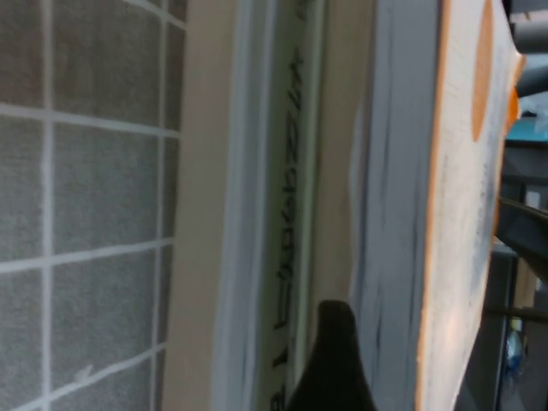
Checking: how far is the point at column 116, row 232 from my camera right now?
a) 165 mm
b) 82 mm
a
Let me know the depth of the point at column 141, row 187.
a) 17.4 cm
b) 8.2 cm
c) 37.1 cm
a
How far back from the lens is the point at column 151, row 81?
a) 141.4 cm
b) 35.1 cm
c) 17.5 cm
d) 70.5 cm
c
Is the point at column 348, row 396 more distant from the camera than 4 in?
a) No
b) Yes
a
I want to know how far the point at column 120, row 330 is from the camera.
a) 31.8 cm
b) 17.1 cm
b
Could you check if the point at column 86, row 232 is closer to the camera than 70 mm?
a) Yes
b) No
b
